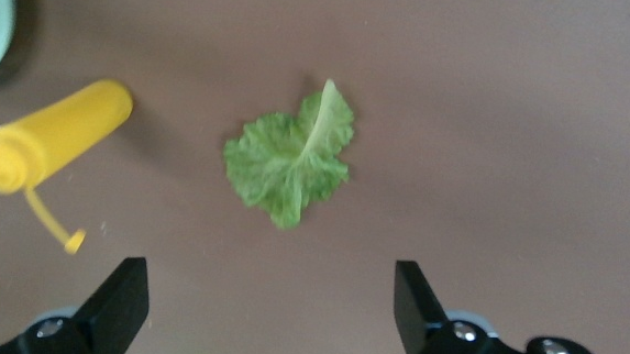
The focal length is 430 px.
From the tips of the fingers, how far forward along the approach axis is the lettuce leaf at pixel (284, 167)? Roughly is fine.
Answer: It's 25 centimeters.
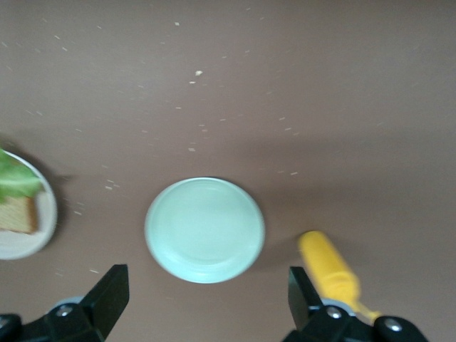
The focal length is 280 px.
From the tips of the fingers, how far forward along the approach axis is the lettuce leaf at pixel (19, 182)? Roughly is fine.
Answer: It's 29 centimeters.
